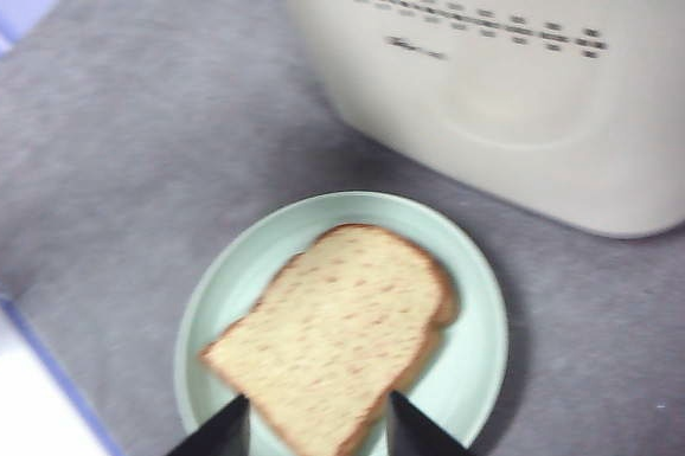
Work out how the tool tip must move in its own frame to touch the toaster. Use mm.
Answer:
Right 98 millimeters, up 60 millimeters and forward 136 millimeters.
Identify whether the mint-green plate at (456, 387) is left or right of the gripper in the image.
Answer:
Right.
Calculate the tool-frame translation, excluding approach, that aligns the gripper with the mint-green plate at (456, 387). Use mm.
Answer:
Right 78 millimeters and down 90 millimeters.
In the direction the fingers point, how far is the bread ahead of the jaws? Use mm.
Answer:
176 millimeters.
